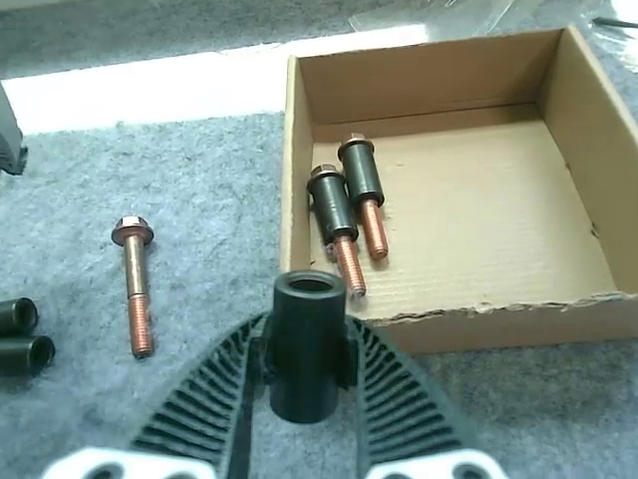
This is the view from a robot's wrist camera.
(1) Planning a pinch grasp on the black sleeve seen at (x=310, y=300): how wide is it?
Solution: I'd estimate 0.022 meters.
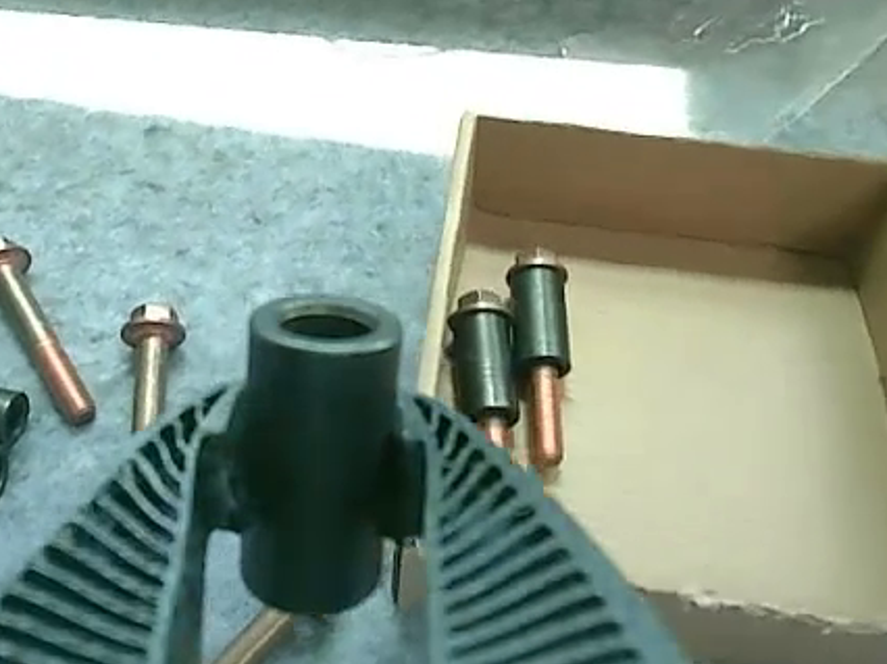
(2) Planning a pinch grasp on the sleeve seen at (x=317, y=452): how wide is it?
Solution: I'd estimate 0.021 meters.
